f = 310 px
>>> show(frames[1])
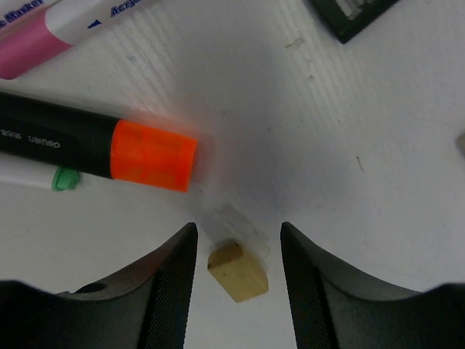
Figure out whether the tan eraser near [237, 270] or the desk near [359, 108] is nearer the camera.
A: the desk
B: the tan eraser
A
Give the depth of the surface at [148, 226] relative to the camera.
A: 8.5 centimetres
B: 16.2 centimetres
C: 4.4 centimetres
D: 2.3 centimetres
B
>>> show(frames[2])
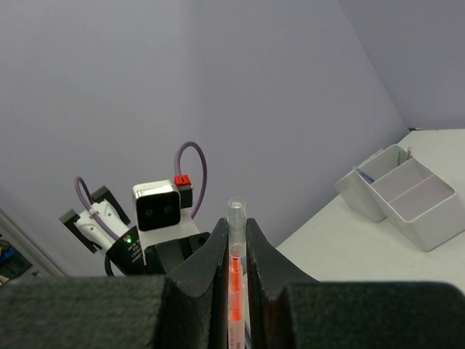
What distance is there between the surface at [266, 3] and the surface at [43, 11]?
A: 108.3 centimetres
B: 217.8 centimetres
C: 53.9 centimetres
C
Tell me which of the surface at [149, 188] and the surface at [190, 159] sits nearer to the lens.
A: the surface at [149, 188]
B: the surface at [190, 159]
A
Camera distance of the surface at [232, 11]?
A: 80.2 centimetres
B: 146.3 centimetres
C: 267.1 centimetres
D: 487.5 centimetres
A
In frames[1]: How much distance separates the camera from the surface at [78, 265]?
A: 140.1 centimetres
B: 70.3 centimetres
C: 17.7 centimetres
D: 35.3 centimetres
C
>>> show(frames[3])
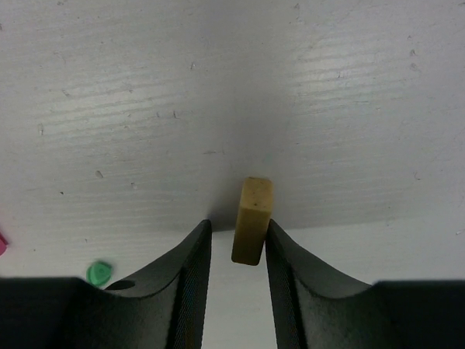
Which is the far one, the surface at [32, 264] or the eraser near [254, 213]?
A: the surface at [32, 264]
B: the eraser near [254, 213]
A
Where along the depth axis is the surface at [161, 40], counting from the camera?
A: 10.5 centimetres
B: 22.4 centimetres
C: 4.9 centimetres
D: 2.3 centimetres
A
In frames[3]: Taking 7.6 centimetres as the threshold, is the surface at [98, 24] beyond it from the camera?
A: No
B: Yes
B
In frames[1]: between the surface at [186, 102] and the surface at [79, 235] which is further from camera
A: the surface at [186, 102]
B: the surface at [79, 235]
B
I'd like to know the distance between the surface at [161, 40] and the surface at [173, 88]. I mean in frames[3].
1.6 centimetres.
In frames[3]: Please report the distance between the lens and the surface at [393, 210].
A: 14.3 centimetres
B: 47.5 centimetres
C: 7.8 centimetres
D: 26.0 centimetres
A
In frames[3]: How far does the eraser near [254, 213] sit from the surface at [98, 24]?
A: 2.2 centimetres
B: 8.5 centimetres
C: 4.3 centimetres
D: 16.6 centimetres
B
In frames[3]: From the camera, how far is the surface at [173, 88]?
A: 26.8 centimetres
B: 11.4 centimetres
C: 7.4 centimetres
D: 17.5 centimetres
B
